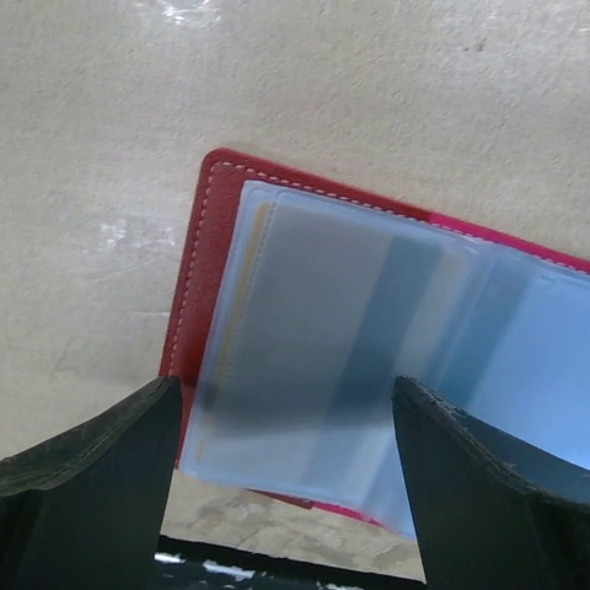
the red card holder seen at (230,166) lateral side vs the fingertips:
left
